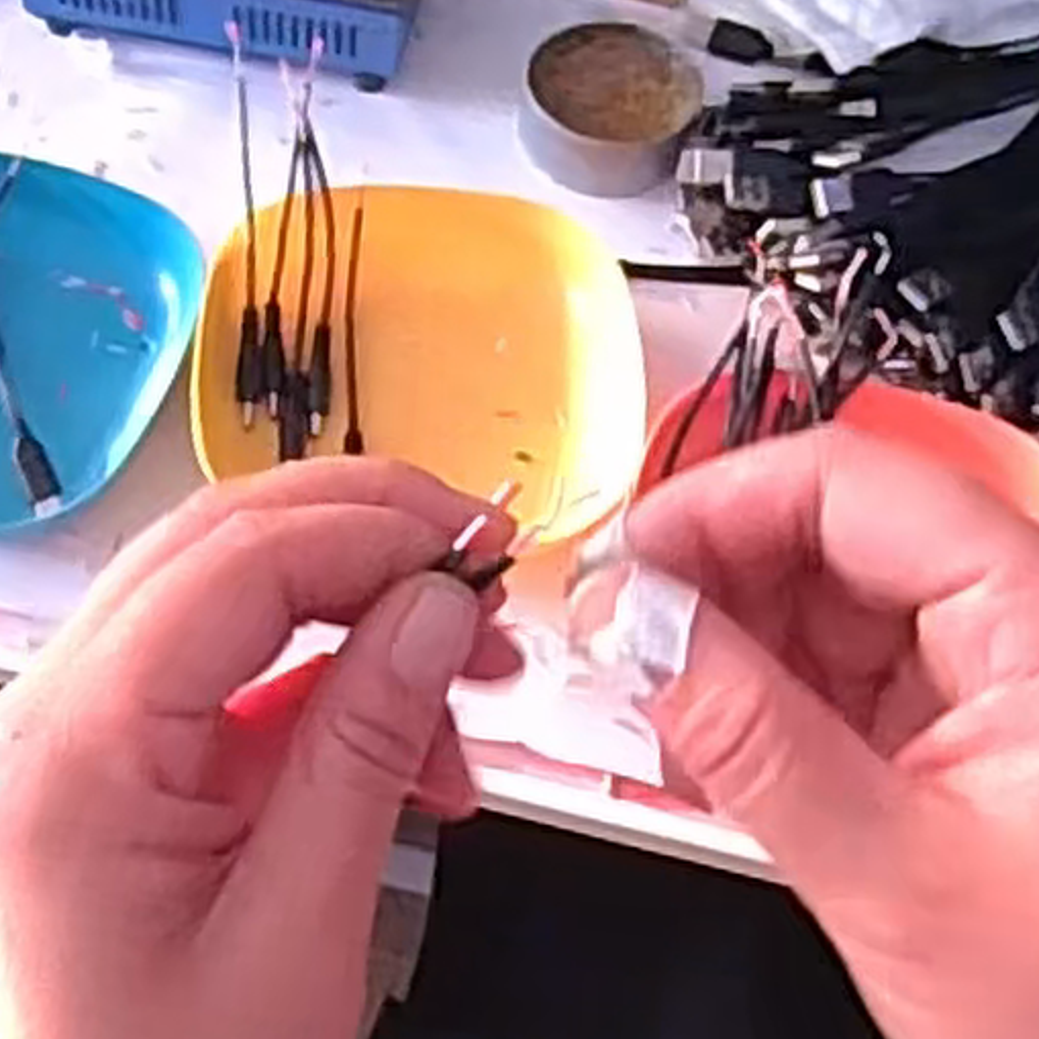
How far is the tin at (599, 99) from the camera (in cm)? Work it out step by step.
Endpoints: (519, 109), (701, 109)
Actual span: about 6.7 cm
Span in pixels = 701 - 519 = 182 px
Focal length: about 1520 px
Distance from the camera = focal length * actual span / span in pixels = 1520 * 6.7 / 182 = 56.0 cm
